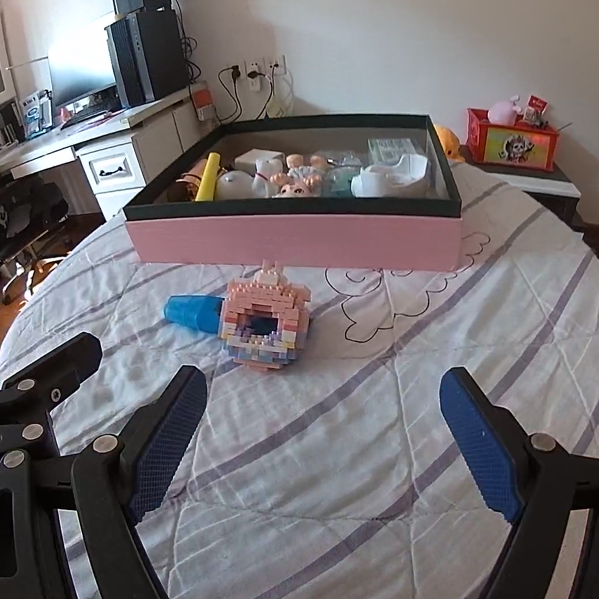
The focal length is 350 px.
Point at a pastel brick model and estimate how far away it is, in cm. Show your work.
Position in the image: (265, 315)
Opposite edges: (222, 307), (308, 325)
Size in pixels = sqrt((308 - 222)^2 + (325 - 307)^2) = 88 px
Physical size: about 5.1 cm
Distance = focal length * physical size / size in pixels = 350 * 5.1 / 88 = 20.3 cm
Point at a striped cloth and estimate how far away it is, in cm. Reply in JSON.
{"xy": [322, 501], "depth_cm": 14.1}
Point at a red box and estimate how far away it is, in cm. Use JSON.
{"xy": [523, 146], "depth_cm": 106.1}
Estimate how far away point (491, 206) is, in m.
0.317
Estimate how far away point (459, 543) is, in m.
0.114
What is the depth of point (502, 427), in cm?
7.9
